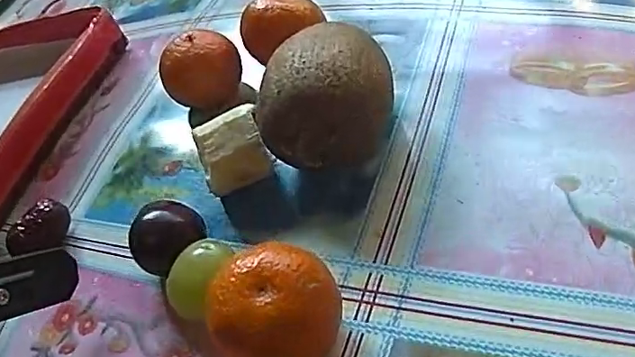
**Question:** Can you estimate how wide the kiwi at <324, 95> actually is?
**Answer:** Around 0.04 m.

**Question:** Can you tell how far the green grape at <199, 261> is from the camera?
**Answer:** Around 0.16 m.

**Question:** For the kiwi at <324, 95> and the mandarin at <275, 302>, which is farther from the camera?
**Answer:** The kiwi.

